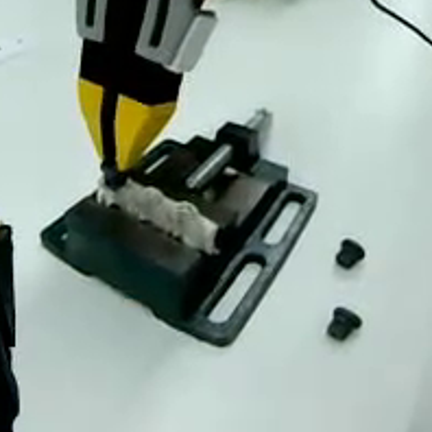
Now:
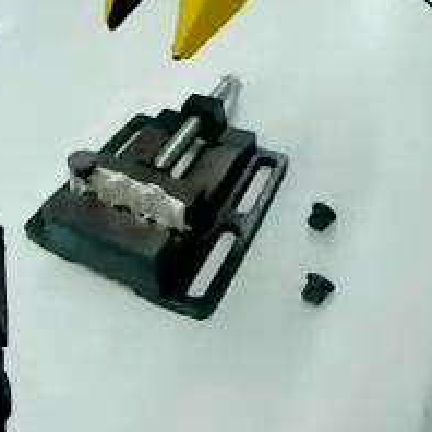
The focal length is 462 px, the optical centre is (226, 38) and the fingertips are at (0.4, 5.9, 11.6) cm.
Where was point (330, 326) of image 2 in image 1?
[353, 360]
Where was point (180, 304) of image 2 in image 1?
[200, 329]
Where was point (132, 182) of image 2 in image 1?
[163, 198]
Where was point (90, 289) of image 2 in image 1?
[108, 305]
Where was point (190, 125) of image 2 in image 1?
[223, 152]
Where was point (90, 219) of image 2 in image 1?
[115, 232]
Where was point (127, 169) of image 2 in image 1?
[159, 185]
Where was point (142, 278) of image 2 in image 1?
[164, 298]
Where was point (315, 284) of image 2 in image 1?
[341, 319]
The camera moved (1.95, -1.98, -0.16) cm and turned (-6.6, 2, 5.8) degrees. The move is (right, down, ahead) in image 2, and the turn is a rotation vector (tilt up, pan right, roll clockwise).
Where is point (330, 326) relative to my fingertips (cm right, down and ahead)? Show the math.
Match in image 1: (353, 360)
Lens distortion: too large to triangulate
Depth by eye: about 22.1 cm
Right of the camera: about 5.9 cm
Down from the camera: about 16.4 cm
Offset = (right, down, depth) - fingertips = (5.9, 16.4, 22.1) - (0.4, 5.9, 11.6) = (5.5, 10.5, 10.5) cm
Would closing now pinch that exact spot? no
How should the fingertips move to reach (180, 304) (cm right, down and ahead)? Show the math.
Match in image 1: (200, 329)
Lens distortion: too large to triangulate
Depth by eye: about 22.8 cm
Right of the camera: about -2.6 cm
Down from the camera: about 15.0 cm
Offset = (right, down, depth) - fingertips = (-2.6, 15.0, 22.8) - (0.4, 5.9, 11.6) = (-3.0, 9.1, 11.2) cm
Would closing now pinch that exact spot? no
